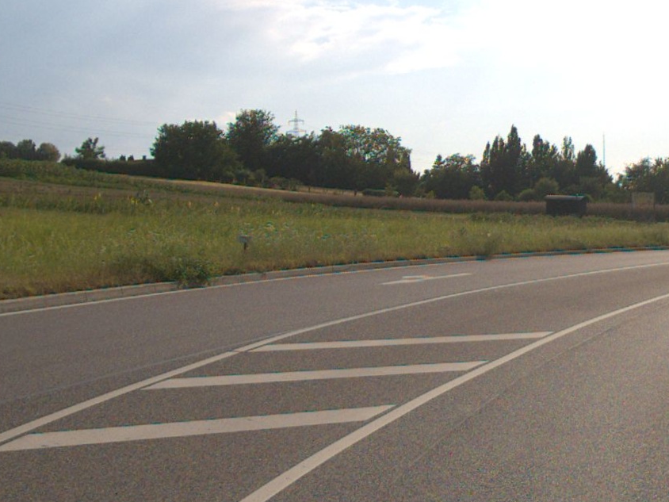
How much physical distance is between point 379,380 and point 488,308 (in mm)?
8018

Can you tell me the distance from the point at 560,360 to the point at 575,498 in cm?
603

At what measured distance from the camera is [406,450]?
8.03 meters

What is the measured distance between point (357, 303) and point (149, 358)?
7052mm

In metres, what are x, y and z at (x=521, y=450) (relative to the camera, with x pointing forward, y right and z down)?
(8.09, 1.18, 1.21)

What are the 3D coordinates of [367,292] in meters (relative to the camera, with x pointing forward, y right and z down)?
(21.66, 0.56, 0.67)

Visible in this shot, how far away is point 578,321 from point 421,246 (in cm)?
1668

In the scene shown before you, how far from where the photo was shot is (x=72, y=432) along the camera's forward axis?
8.57 meters

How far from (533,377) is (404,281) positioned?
13.2 m

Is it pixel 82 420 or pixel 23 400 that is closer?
pixel 82 420

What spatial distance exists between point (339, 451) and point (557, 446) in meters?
1.42

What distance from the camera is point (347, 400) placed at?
1007 cm

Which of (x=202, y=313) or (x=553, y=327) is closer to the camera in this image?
(x=553, y=327)

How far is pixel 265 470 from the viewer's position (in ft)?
24.5

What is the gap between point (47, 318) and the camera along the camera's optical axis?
53.1ft

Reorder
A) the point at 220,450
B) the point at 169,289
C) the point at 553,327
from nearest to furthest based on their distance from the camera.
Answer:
the point at 220,450 → the point at 553,327 → the point at 169,289

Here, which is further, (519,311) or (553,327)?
(519,311)

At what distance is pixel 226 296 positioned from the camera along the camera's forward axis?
66.8 feet

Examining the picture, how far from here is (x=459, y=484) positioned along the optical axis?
7049 mm

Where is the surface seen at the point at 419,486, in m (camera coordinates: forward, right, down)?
(7.06, 0.47, 1.23)

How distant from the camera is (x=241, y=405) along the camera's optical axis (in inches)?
383

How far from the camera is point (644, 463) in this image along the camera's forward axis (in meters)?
7.77

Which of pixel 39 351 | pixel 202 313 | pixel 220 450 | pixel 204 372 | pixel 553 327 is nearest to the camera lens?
pixel 220 450
